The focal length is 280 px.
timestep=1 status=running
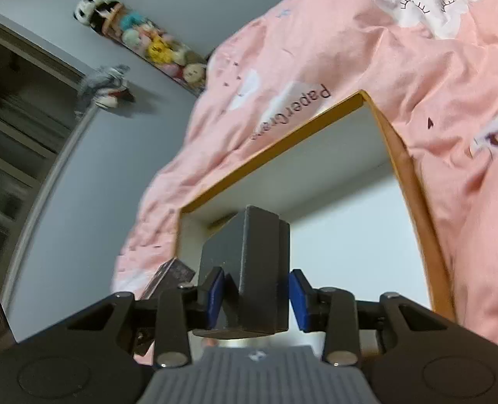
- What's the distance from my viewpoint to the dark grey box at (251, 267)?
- About 0.4 ft.
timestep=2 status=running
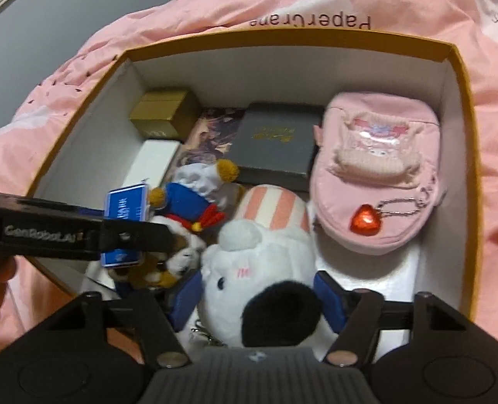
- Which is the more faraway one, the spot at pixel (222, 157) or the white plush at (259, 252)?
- The spot at pixel (222, 157).
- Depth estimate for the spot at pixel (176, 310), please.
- About 0.3 ft.
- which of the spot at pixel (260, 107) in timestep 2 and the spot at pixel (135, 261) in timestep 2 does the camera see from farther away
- The spot at pixel (260, 107) in timestep 2.
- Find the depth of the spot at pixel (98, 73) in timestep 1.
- About 5.0 ft.
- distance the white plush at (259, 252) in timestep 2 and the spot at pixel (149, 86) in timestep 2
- About 0.8 ft.
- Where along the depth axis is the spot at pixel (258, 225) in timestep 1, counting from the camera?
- About 0.5 ft.
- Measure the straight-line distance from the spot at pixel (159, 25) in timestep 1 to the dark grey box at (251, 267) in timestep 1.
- About 7.2 ft.
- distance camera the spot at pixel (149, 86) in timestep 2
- About 0.9 ft.
